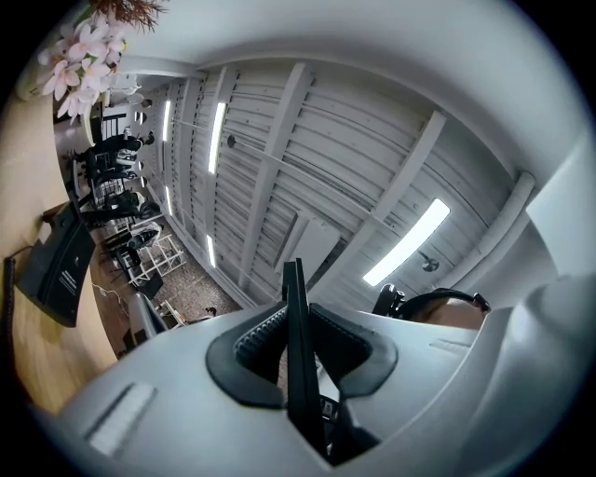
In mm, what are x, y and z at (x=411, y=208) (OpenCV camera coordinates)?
(1453, -361, 1483)

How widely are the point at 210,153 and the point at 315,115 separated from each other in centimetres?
178.5

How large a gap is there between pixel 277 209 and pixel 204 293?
11.845ft

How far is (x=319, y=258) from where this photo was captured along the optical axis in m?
2.099

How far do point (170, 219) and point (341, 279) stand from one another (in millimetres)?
6416

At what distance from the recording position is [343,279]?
8.034 ft

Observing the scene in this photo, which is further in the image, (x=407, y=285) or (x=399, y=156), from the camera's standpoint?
(x=407, y=285)

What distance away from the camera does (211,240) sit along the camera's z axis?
127.61 inches

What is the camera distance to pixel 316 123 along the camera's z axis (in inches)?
64.28

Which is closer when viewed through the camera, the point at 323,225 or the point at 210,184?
the point at 323,225

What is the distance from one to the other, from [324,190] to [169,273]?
514.1 cm

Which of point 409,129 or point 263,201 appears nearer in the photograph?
point 409,129

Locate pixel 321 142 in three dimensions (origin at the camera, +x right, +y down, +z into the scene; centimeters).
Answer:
(34.2, -131.1, 171.7)

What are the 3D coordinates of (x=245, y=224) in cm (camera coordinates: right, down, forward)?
(-119.3, -26.7, 312.7)

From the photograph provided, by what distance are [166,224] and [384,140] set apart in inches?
285.26

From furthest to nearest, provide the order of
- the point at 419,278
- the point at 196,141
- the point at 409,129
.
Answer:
the point at 196,141 → the point at 419,278 → the point at 409,129

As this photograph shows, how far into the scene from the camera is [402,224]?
1606 mm

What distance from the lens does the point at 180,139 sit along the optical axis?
8.897 ft

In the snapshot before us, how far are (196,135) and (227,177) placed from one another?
188.1 cm

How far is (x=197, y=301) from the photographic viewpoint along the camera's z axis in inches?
136.68

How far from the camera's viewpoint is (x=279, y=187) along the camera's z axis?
91.38 inches

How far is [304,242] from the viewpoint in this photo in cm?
212.5

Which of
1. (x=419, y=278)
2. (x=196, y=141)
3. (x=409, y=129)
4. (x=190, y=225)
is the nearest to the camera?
(x=409, y=129)
